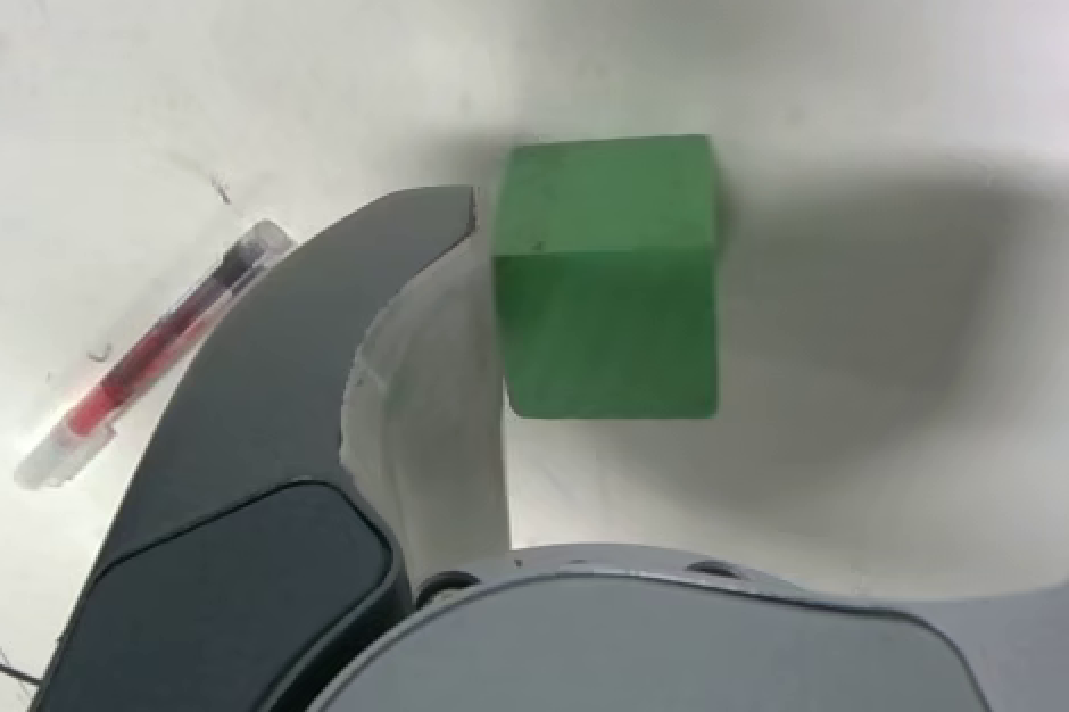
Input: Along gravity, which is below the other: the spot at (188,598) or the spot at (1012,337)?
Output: the spot at (1012,337)
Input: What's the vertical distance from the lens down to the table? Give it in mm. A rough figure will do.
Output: 162 mm
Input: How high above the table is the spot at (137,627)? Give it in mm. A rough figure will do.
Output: 131 mm
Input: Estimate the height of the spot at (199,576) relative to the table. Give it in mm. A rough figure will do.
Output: 126 mm
